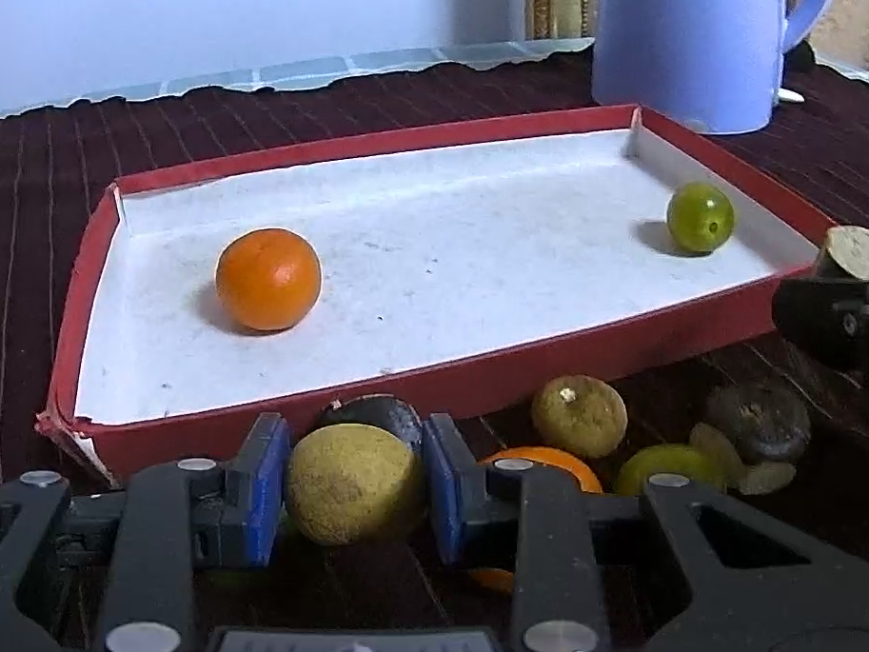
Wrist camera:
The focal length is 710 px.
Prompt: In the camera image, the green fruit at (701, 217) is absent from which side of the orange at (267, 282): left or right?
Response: Left.

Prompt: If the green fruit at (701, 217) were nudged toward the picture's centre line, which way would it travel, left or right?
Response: Left.

